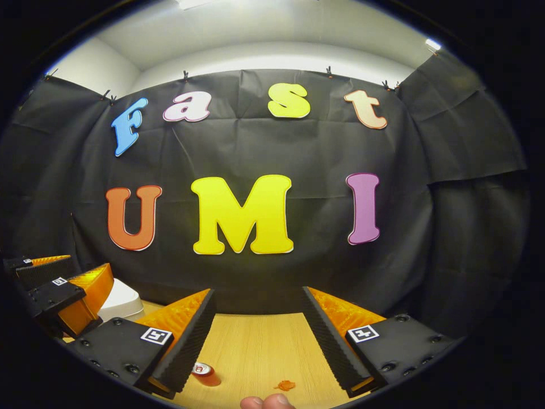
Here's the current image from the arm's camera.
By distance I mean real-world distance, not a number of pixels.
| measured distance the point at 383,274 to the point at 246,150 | 84 cm |
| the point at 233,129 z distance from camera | 66 cm |
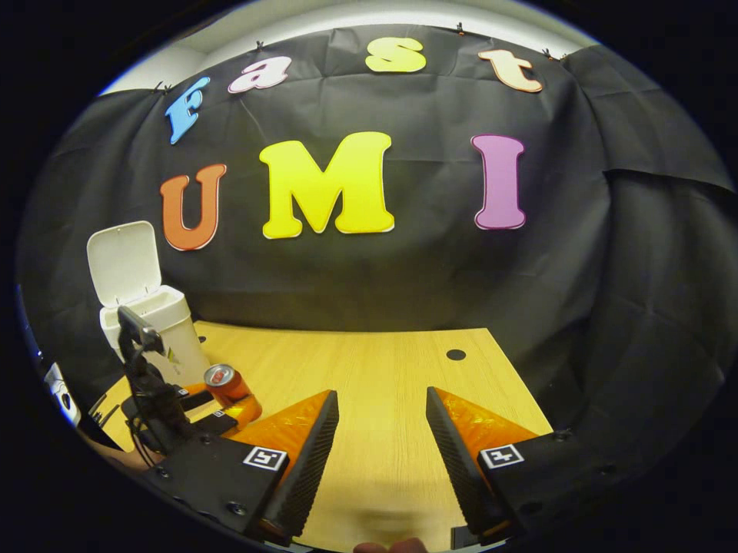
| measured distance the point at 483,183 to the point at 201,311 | 104 cm |
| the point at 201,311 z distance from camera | 76 cm |
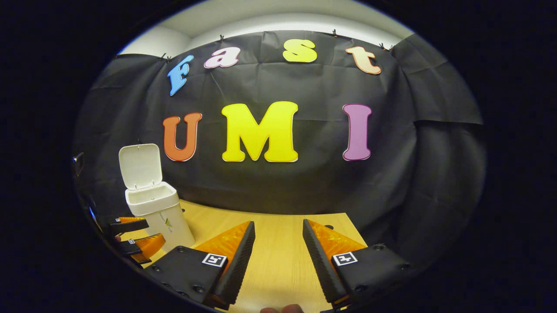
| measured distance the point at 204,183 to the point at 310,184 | 56 cm |
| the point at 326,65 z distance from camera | 55 cm |
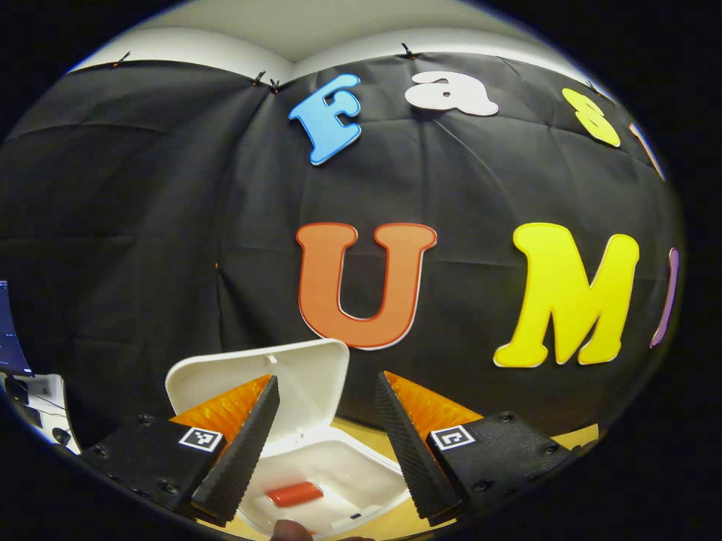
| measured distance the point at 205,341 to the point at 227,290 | 20 cm |
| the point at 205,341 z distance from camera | 58 cm |
